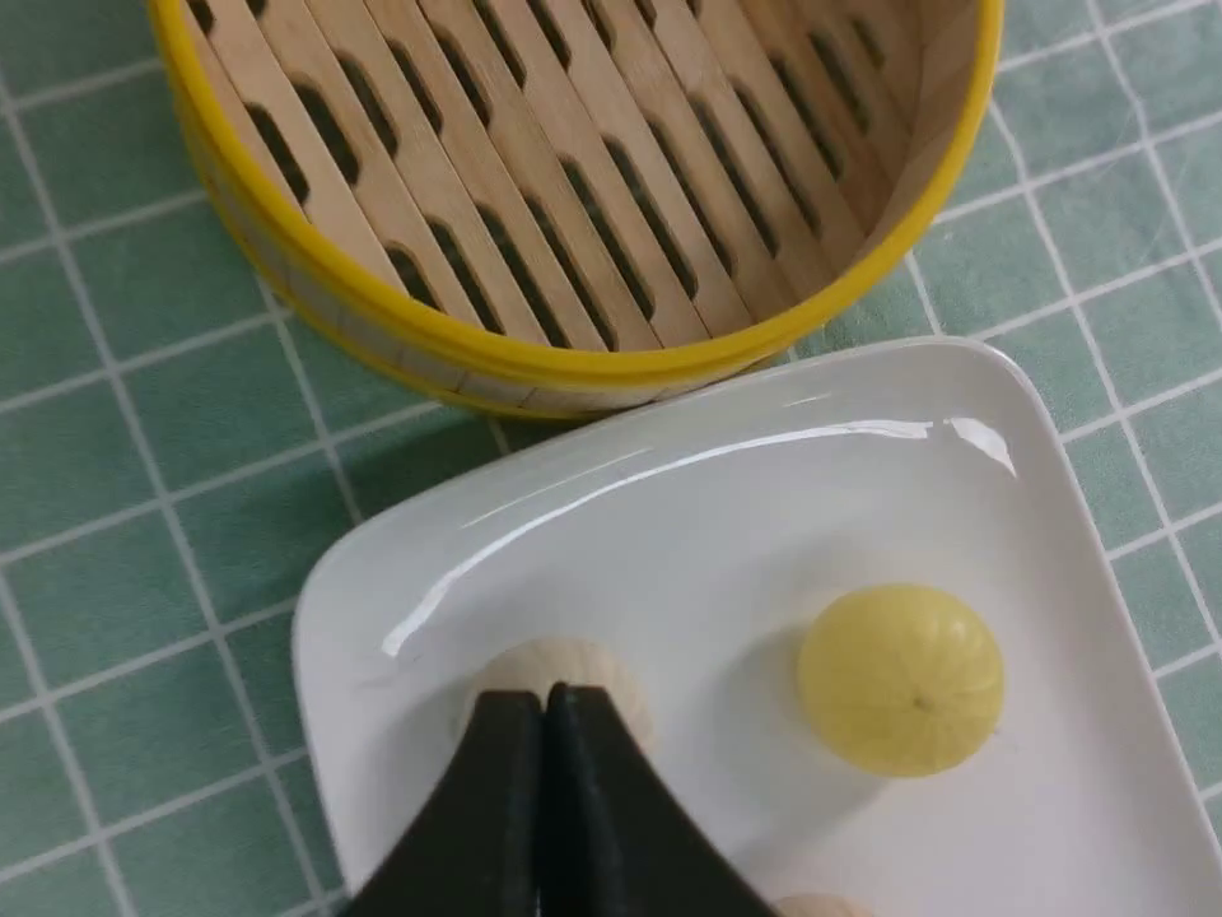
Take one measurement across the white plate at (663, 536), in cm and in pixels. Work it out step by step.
Actual size ≈ 24.8 cm
Edges: (295, 628), (1129, 628)
Size in the image = 1129 - 295 = 834 px
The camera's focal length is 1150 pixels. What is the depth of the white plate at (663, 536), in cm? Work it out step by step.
Distance = focal length * actual size / size in the image = 1150 * 24.8 / 834 = 34.2 cm
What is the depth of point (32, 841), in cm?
31.2
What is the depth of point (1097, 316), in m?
0.382
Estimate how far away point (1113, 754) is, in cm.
34.6
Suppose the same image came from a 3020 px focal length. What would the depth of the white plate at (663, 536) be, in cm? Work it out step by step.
Distance = focal length * actual size / size in the image = 3020 * 24.8 / 834 = 89.8 cm
